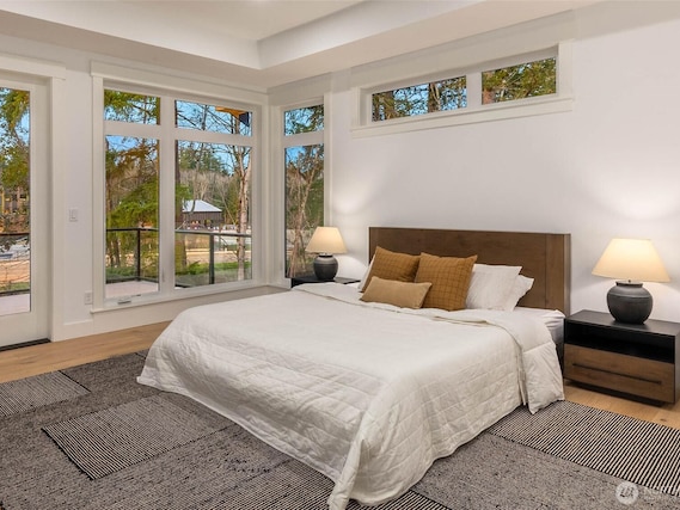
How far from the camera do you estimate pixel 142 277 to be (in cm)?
494

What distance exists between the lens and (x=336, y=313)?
3221 mm

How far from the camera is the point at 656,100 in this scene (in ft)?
10.4

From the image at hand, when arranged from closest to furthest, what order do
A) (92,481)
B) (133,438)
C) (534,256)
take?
(92,481)
(133,438)
(534,256)

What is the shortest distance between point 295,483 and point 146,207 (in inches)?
143

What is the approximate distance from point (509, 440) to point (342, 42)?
3.35 m

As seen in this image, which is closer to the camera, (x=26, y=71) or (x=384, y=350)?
(x=384, y=350)

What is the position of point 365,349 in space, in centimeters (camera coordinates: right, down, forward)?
(12, 46, 239)

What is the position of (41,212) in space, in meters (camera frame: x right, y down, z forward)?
(-2.57, -0.37, 4.24)

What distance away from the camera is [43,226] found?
426 cm

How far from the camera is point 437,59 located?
4194mm

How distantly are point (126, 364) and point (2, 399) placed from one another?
0.79 meters

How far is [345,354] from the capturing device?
91.5 inches

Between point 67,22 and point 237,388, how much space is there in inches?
123

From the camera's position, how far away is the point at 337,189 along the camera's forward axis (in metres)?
5.16

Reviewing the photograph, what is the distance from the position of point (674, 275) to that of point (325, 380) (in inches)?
95.5

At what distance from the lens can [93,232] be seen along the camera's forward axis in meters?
4.45

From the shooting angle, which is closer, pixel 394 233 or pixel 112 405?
pixel 112 405

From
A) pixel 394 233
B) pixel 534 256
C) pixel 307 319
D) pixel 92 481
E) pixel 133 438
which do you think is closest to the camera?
pixel 92 481

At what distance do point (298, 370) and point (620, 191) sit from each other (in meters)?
2.53

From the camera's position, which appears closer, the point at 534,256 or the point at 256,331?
the point at 256,331

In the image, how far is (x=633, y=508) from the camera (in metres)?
1.89

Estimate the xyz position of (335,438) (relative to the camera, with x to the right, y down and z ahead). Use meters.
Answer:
(-0.02, 0.78, 2.08)
